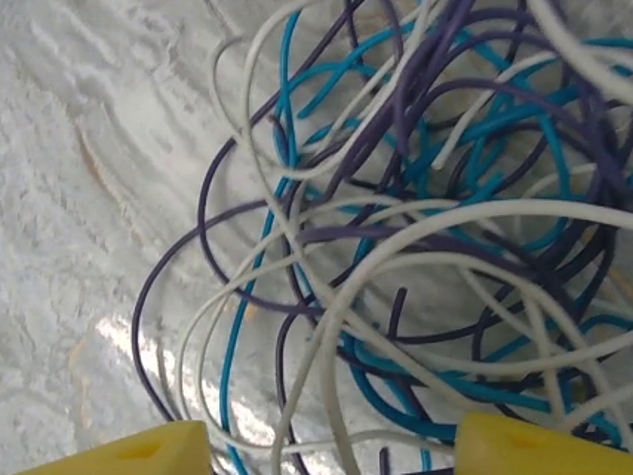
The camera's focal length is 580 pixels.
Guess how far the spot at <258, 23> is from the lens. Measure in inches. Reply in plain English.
In this image, the depth of the spot at <258, 23> is roughly 6.1 inches.
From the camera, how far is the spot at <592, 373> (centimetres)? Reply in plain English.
The spot at <592, 373> appears at a camera distance of 12.4 centimetres.
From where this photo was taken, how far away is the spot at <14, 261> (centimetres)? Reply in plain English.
The spot at <14, 261> is at a depth of 17.5 centimetres.
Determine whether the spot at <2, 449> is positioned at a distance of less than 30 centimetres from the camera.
Yes.
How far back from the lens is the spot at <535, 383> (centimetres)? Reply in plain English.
Looking through the camera, the spot at <535, 383> is about 12.6 centimetres away.
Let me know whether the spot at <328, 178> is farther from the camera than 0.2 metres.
No.
